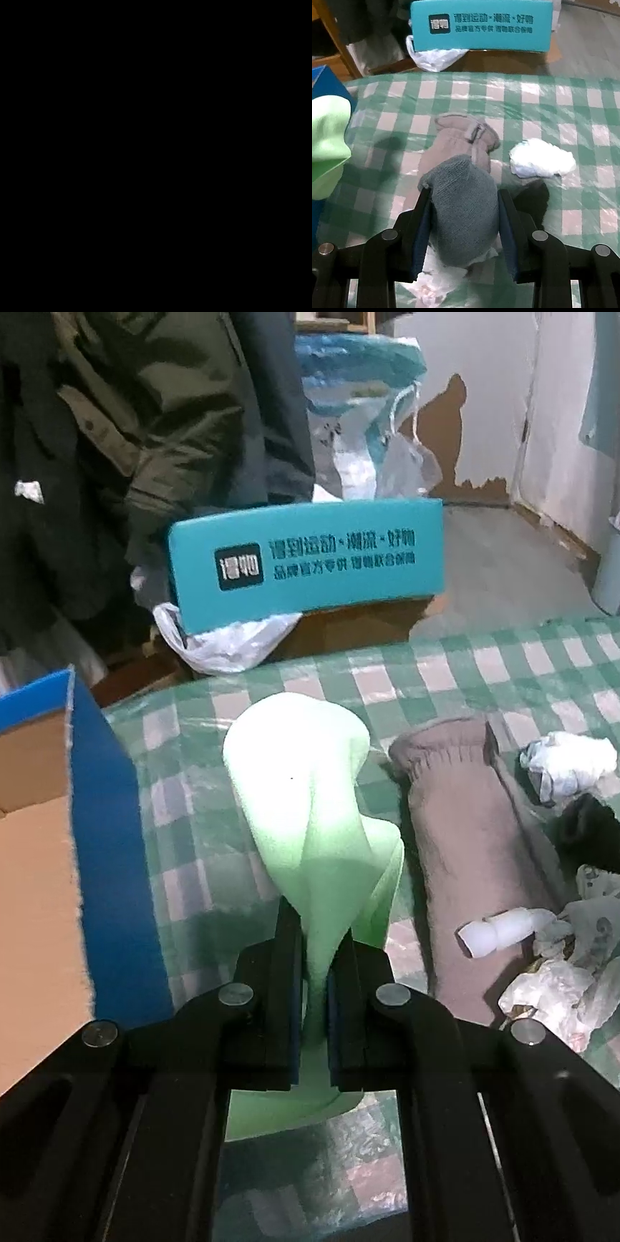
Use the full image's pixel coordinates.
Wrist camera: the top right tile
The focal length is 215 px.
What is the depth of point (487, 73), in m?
0.362
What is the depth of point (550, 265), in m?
0.057
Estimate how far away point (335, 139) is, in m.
0.182
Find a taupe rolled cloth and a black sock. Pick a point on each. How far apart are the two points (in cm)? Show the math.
Taupe rolled cloth: pixel (459, 135), depth ≈ 27.2 cm
Black sock: pixel (532, 198), depth ≈ 24.2 cm
Offset across the image ≈ 11.7 cm
Depth offset = 27.2 − 24.2 = 3.0 cm
Straight-line distance = √(offset across the image² + depth offset²) = √(11.7² + 3.0²) = 12.1 cm
